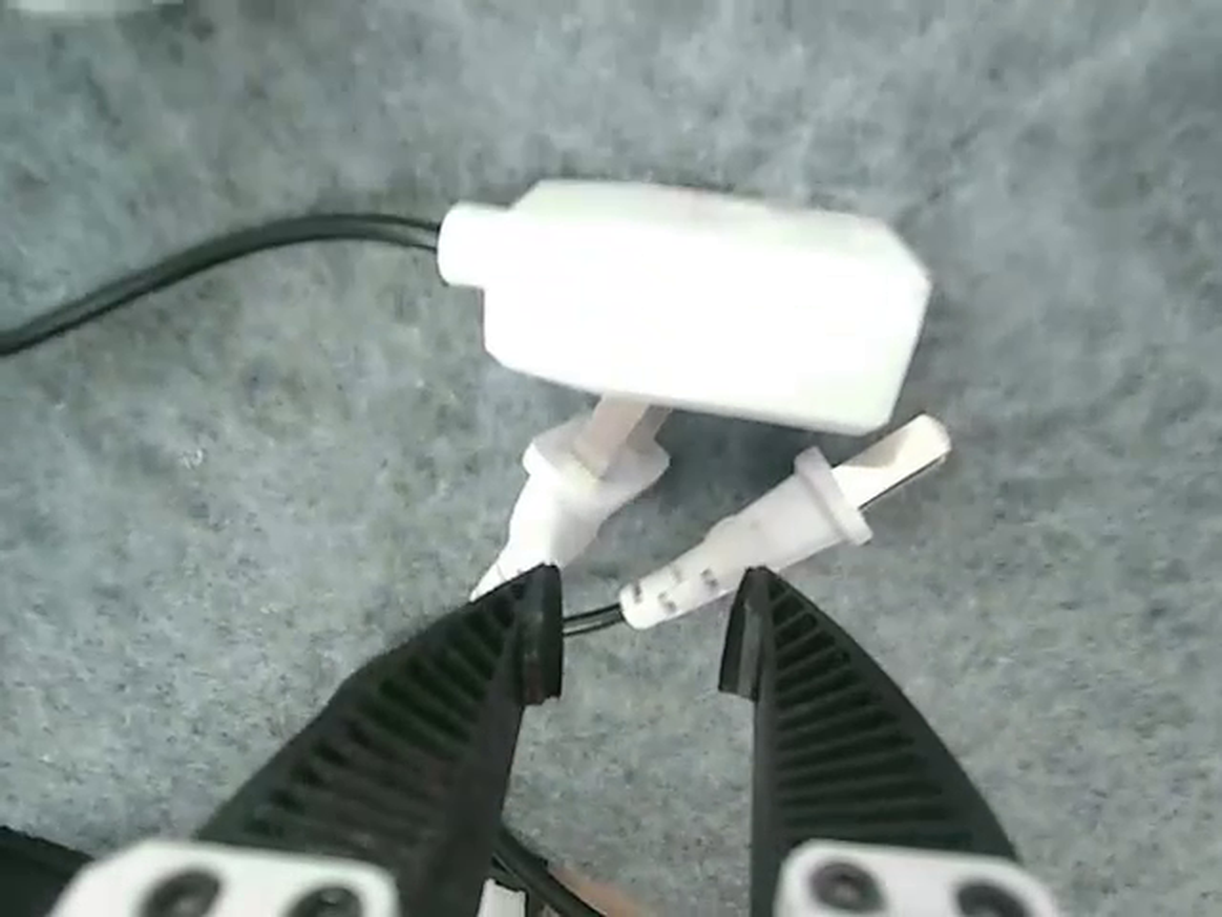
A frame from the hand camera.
From the viewpoint of this photo, the white socket block is 98 mm away.
The longest side of the white socket block is approximately 58 mm.
